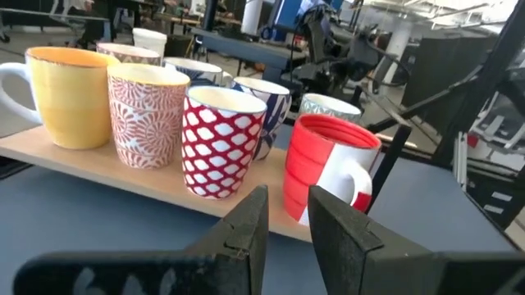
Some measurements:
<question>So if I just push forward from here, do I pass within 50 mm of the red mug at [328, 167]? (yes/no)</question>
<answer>No</answer>
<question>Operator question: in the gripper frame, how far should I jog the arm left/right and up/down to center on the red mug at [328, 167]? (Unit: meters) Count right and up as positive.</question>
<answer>(0.046, -0.040)</answer>
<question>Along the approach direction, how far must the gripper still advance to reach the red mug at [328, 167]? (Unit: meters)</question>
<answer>0.121</answer>
